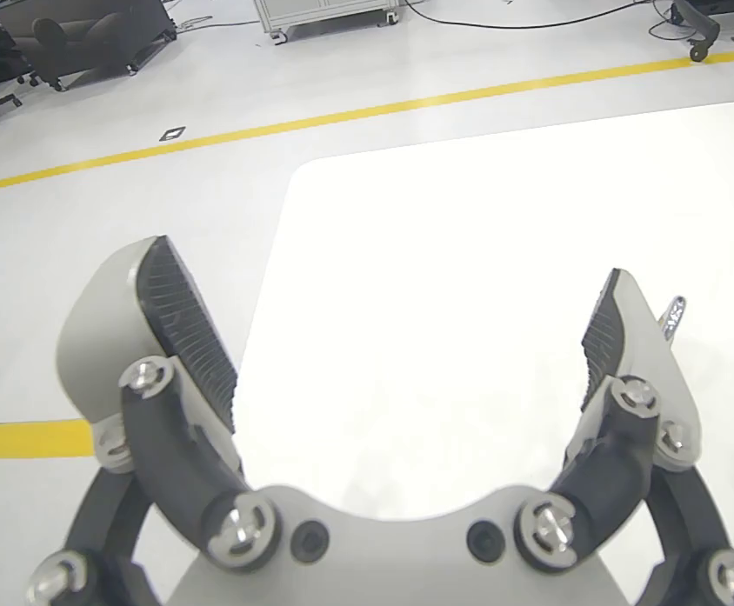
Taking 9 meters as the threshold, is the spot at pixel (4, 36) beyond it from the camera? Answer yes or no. no
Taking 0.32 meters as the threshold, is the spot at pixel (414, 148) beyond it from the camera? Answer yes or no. yes
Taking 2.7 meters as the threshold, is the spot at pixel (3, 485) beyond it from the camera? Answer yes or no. no
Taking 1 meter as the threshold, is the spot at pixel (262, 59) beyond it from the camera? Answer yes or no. yes
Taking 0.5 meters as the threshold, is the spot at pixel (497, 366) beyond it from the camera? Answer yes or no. no
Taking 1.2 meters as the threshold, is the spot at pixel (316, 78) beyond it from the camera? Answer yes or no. yes
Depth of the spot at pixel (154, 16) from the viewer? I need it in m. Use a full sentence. The z-distance from the camera to the spot at pixel (154, 16) is 3.49 meters.
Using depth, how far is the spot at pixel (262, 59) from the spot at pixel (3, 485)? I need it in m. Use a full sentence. The distance separating the spot at pixel (262, 59) and the spot at pixel (3, 485) is roughly 2.77 meters.
